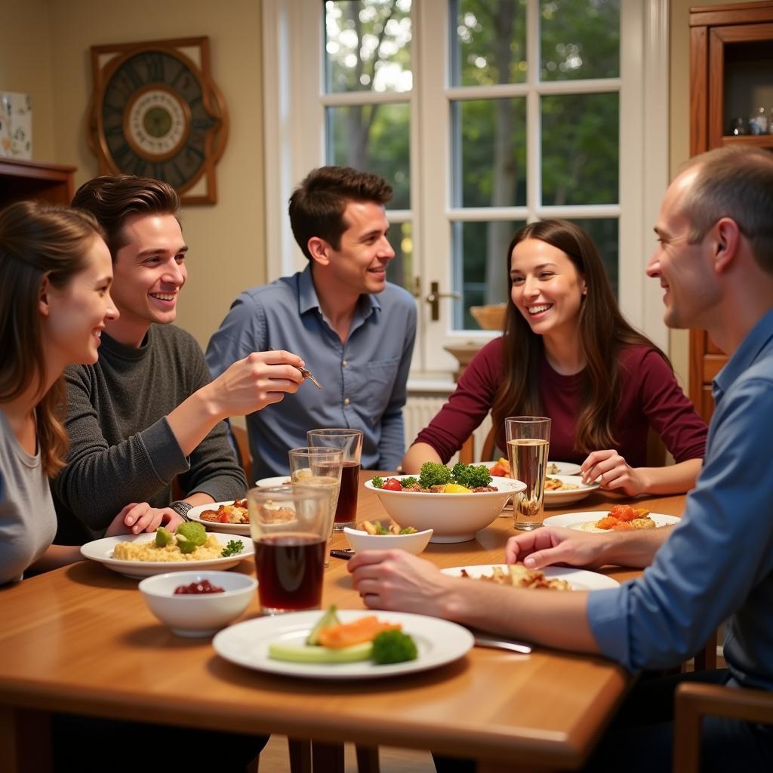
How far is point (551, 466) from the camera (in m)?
2.264
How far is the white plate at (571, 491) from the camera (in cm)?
203.1
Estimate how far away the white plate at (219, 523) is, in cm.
172.7
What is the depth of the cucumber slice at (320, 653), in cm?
107.8
